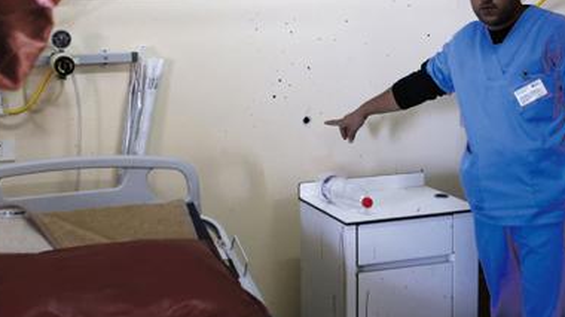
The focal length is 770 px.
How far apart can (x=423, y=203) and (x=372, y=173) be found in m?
0.35

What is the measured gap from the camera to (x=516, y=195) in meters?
2.14

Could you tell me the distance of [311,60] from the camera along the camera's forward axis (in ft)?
8.64

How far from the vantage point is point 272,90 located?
2609 millimetres

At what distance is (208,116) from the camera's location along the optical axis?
2561 millimetres

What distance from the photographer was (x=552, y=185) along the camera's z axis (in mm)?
2096

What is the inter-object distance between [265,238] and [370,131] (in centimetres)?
54

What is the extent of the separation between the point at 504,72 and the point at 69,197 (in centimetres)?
127

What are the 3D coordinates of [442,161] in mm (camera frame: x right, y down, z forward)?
(595, 11, 2852)

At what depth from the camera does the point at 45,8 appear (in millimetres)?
585

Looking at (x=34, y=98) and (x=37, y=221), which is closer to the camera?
(x=37, y=221)

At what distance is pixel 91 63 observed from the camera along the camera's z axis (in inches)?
93.6

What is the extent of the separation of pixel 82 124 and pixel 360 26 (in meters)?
1.00

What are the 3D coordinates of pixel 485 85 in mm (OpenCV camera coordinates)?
(574, -206, 2156)

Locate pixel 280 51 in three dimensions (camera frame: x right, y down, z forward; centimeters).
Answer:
(-1, -36, 260)

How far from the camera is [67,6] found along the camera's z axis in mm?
2370

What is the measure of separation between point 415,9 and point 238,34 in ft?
2.16

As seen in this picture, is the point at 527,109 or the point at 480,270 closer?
the point at 527,109

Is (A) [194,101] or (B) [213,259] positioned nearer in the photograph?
(B) [213,259]

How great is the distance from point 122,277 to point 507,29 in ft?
4.05

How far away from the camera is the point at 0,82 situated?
562mm
